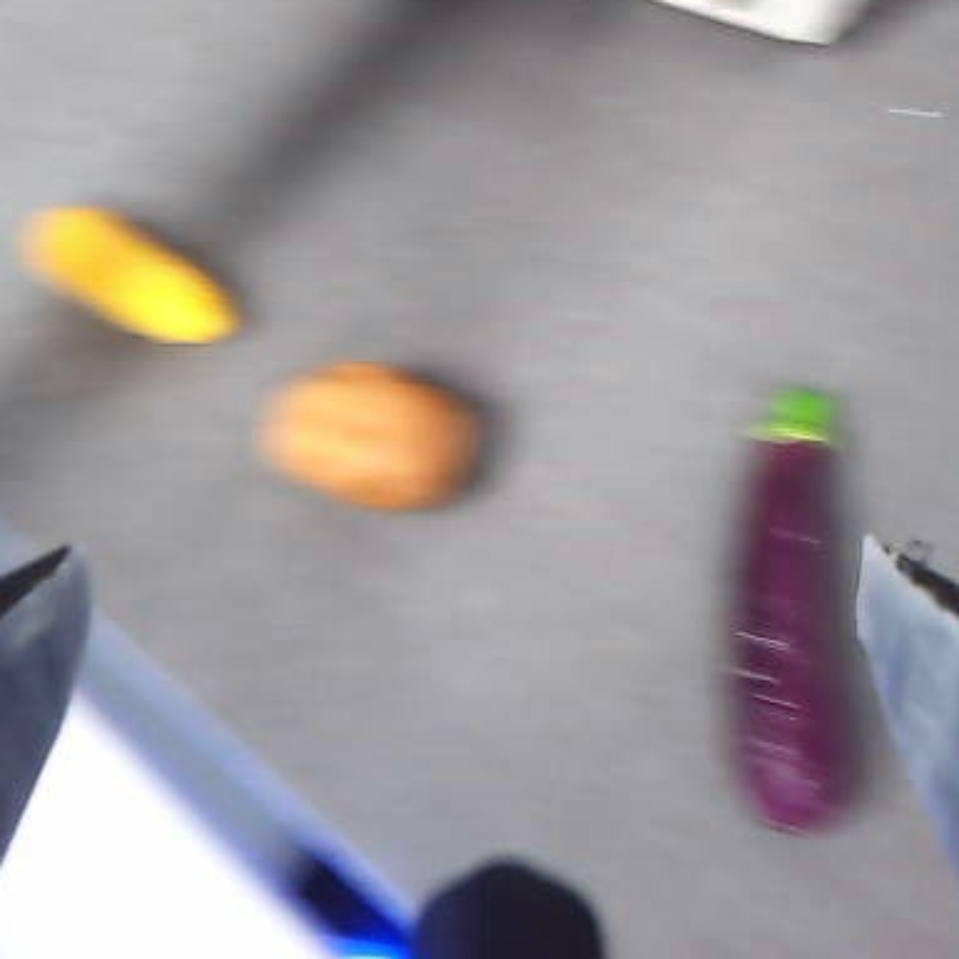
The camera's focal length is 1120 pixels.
left/right + up/down from the gripper's centerline to the long glossy purple eggplant at pixel (788, 721) Right by 4.1 inches / down by 7.5 inches.
What advance is still needed to bring the fingertips level with the long glossy purple eggplant at pixel (788, 721)? 8.2 inches.
